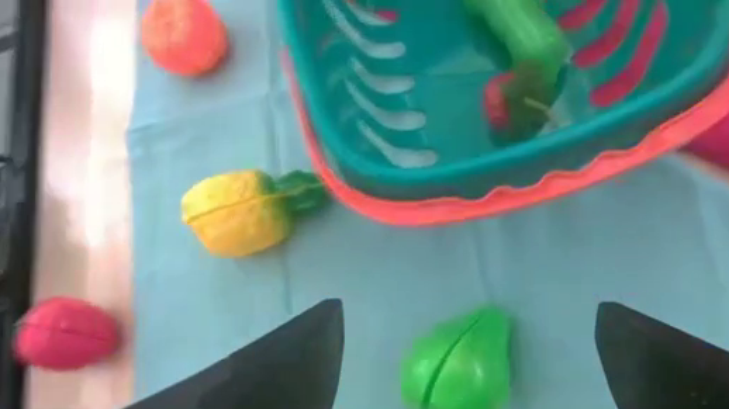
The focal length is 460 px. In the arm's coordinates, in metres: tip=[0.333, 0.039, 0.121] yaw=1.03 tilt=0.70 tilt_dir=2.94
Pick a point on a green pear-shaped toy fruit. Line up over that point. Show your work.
Green pear-shaped toy fruit: pixel (455, 371)
Going straight down, the gripper lands at: (523, 359)
Offset right in the picture ~ -0.026 m
Offset up in the picture ~ -0.007 m
Picture right, in the arm's axes = (cos(yaw), sin(yaw)) = (cos(1.03), sin(1.03)) = (0.515, 0.857)
Picture up, in the arm's axes = (-sin(yaw), cos(yaw)) = (-0.857, 0.515)
Move = offset right * picture right + offset up * picture up = -0.026 * (0.515, 0.857) + (-0.007) * (-0.857, 0.515) = (-0.007, -0.026) m
Goal = tip + move = (0.333, 0.039) + (-0.007, -0.026) = (0.326, 0.013) m
Distance to move = sqrt((-0.007)**2 + (-0.026)**2) = 0.027 m
Already lined up (within 0.02 m)? 0.027 >= 0.02, so no
